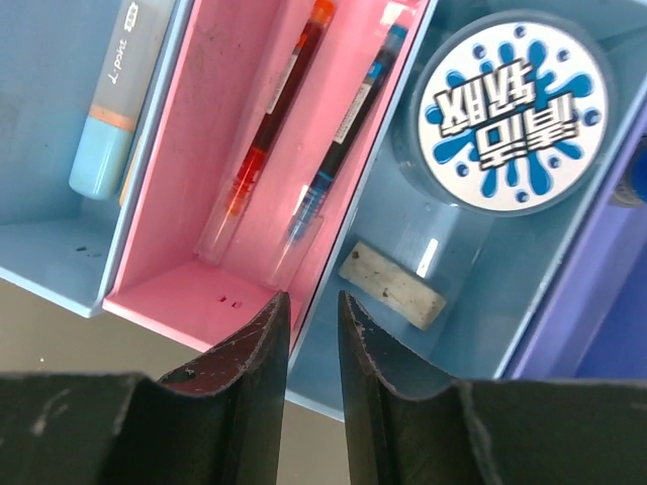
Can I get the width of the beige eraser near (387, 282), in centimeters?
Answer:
2.0 centimeters.
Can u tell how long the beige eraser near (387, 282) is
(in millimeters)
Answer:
54 millimeters.
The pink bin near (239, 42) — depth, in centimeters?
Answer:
16.9 centimeters.
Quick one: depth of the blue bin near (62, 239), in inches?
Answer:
7.5 inches.
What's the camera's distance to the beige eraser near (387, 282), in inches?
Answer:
7.8 inches.
